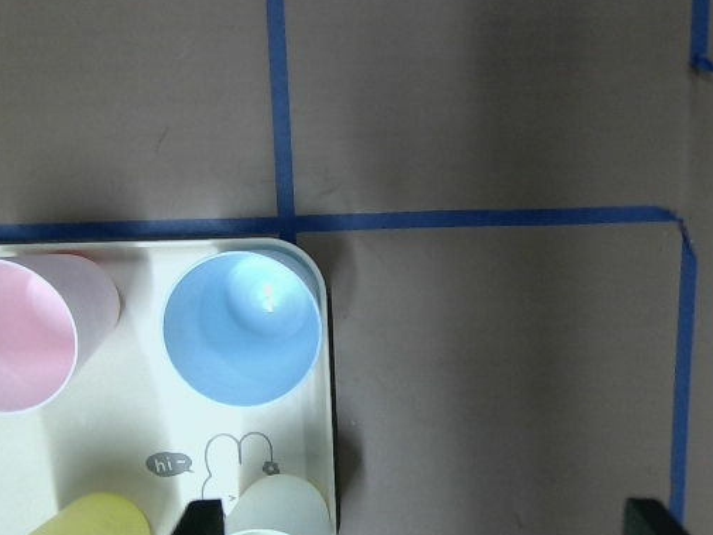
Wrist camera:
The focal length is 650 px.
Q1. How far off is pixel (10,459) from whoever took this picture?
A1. 16.1 inches

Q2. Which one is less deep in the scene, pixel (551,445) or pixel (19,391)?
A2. Pixel (19,391)

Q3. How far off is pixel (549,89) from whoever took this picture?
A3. 14.6 inches

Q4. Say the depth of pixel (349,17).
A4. 14.5 inches

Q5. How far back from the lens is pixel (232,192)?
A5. 15.1 inches

